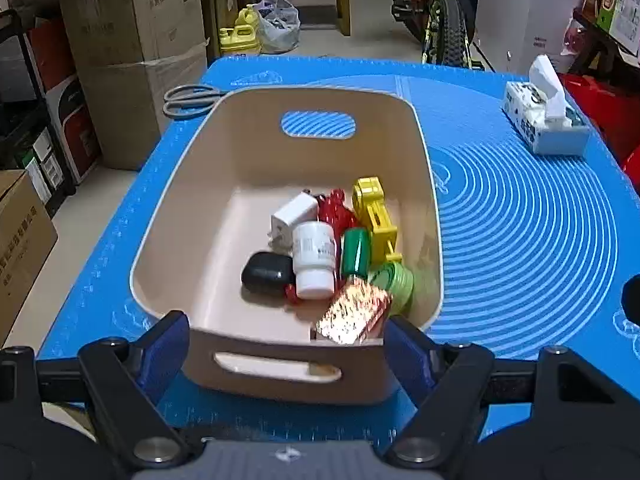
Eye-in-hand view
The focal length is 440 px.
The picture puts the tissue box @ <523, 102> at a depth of 58.2 cm.
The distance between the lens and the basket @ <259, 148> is 50.8 cm.
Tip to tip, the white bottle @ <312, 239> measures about 6.9 cm.
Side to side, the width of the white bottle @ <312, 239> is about 3.7 cm.
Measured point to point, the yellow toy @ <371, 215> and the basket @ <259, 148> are 15.7 cm apart.
